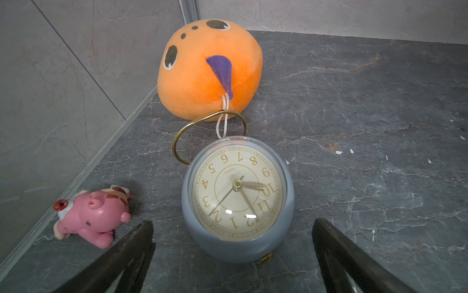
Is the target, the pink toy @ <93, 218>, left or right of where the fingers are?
Left, that's it.
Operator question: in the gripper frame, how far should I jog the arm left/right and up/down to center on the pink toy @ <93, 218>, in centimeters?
It's 11 centimeters left and 2 centimeters down.
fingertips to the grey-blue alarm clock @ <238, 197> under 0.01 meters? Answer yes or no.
No
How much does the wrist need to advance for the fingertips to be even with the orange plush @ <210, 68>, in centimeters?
Roughly 9 centimeters.
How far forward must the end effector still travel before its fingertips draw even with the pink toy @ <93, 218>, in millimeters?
I'd say 27 millimeters.
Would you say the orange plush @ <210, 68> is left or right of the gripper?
Hmm, left.
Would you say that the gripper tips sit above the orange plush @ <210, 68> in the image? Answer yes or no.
No.
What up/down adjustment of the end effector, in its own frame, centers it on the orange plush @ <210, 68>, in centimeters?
You'd move 8 centimeters up.
